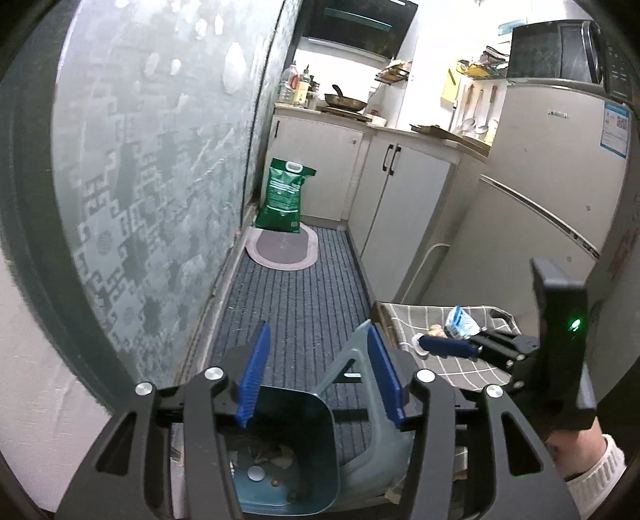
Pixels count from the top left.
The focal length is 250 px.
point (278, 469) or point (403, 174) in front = point (278, 469)
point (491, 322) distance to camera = 356 millimeters
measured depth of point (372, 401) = 282 millimeters
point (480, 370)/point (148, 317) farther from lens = point (148, 317)
